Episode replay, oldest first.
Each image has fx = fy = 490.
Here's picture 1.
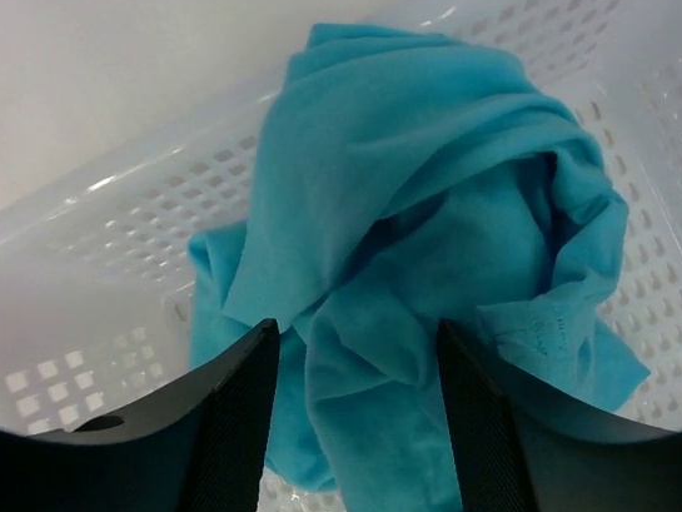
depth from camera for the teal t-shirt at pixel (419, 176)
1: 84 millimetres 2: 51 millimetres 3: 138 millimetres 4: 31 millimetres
3: 138 millimetres
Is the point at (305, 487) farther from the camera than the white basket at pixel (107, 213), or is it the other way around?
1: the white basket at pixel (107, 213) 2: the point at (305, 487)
2: the point at (305, 487)
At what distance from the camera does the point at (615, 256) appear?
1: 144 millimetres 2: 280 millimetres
1: 144 millimetres
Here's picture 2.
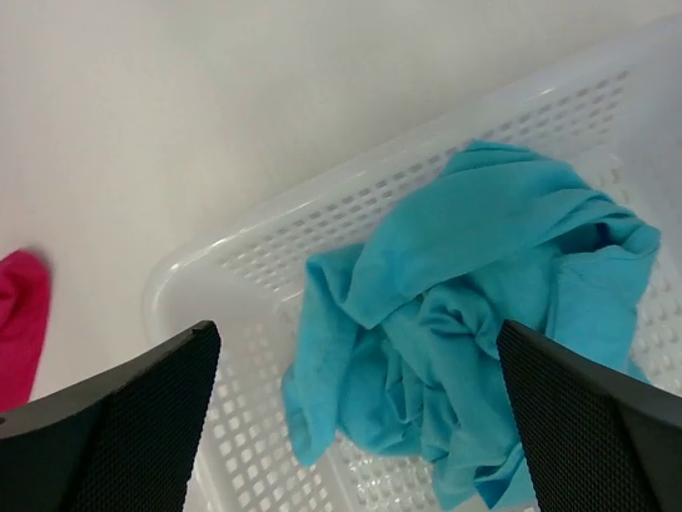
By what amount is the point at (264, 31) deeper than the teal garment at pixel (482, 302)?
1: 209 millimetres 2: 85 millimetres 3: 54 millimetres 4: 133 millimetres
4: 133 millimetres
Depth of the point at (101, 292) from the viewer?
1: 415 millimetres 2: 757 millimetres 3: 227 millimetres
1: 415 millimetres
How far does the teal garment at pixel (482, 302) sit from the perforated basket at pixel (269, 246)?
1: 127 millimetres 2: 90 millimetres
1: 127 millimetres
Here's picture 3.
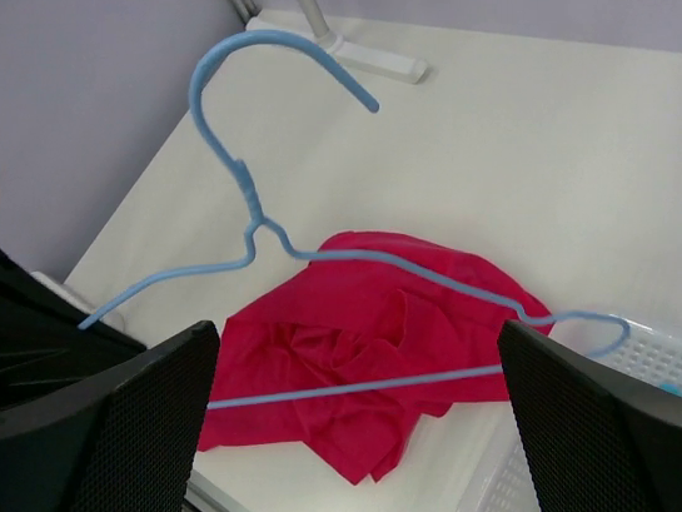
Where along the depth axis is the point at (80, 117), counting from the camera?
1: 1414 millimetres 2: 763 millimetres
2: 763 millimetres
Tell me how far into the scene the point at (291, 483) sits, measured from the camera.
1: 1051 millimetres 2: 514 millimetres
2: 514 millimetres
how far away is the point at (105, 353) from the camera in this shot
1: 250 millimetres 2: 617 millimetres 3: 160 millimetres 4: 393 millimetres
1: 250 millimetres
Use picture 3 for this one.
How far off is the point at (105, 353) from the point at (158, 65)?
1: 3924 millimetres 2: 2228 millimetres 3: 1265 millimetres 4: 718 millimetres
4: 718 millimetres
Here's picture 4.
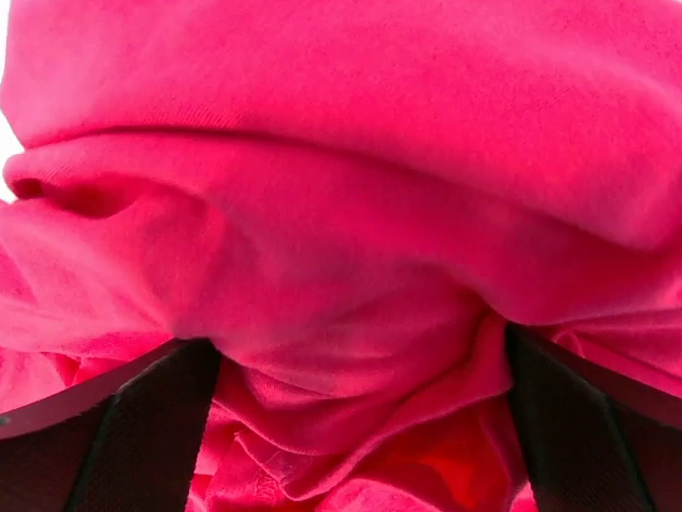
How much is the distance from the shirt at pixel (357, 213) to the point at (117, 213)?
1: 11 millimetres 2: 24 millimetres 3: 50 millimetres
3: 50 millimetres
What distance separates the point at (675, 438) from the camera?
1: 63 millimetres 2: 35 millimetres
1: 63 millimetres
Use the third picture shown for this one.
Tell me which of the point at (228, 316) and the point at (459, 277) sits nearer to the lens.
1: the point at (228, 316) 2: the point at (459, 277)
2: the point at (459, 277)
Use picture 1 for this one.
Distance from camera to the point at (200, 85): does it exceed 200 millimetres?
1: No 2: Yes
2: Yes
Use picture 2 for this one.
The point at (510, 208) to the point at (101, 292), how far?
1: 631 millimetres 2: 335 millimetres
2: 335 millimetres
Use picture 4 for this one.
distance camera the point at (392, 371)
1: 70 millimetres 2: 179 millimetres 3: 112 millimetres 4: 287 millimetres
3: 112 millimetres
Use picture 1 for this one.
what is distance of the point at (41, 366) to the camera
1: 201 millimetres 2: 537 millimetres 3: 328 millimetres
1: 201 millimetres
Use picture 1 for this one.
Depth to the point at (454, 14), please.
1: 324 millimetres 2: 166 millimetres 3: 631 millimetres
2: 166 millimetres
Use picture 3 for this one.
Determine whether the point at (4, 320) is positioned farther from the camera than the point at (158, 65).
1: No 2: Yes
1: No
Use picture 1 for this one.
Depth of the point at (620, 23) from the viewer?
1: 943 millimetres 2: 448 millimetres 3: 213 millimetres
3: 213 millimetres
